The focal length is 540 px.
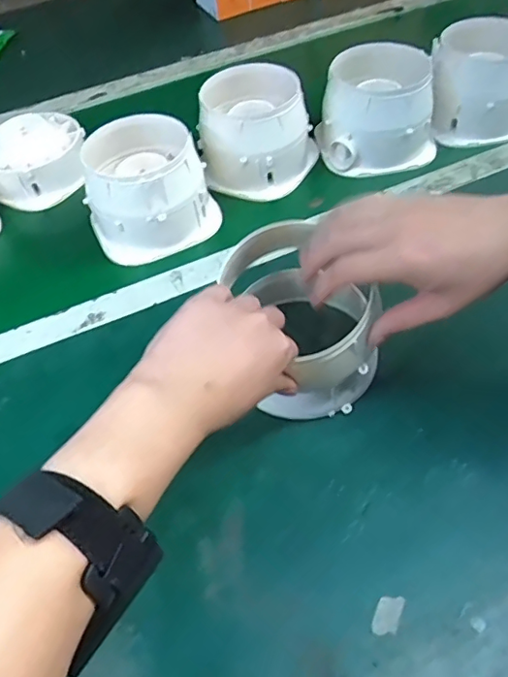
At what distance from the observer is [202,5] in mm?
944

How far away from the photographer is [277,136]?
1.885ft

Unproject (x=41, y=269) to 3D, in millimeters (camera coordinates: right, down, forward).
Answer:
(-268, -88, 674)

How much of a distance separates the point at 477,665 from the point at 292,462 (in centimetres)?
16.5

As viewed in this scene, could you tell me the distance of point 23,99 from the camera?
3.118ft

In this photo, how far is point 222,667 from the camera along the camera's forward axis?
0.339 meters

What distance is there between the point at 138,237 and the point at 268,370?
301mm

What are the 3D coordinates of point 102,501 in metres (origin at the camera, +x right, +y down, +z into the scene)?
(-0.064, 0.068, 0.229)

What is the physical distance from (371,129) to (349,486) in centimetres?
39.9

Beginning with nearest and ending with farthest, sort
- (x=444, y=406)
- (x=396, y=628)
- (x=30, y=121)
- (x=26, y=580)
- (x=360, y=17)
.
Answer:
(x=26, y=580) < (x=396, y=628) < (x=444, y=406) < (x=30, y=121) < (x=360, y=17)

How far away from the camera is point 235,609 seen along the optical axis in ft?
1.164

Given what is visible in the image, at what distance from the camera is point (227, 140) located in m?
0.585

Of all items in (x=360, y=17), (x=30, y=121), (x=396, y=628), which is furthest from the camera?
(x=360, y=17)

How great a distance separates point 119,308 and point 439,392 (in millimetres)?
304

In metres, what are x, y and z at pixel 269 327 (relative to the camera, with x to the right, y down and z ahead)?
(0.010, -0.007, 0.327)

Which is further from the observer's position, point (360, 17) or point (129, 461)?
point (360, 17)

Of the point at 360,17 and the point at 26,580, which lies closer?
the point at 26,580

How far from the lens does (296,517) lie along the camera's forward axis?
1.259ft

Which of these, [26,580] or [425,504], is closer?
[26,580]

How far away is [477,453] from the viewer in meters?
0.410

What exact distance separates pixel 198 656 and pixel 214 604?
0.097ft

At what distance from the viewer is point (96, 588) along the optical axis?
0.720 feet

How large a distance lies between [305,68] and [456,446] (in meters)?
0.837
